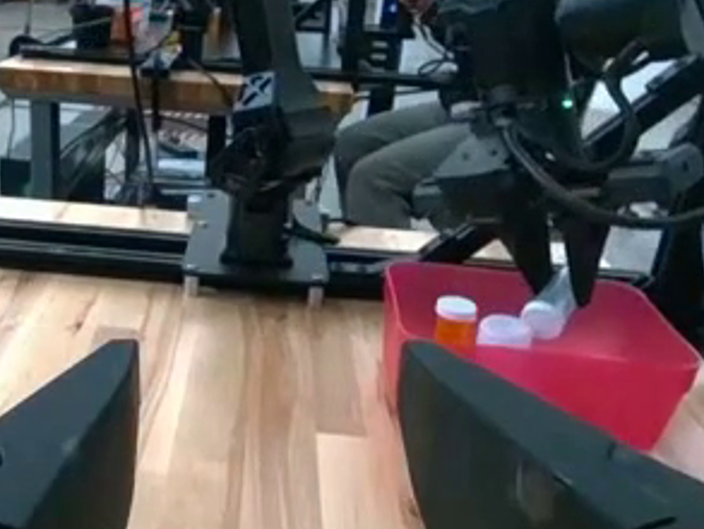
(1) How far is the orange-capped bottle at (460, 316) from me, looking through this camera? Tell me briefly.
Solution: Looks like 55.9 centimetres.
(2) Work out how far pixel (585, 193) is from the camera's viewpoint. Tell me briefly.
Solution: About 49.6 centimetres from the camera.
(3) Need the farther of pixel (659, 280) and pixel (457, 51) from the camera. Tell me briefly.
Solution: Pixel (659, 280) is further.
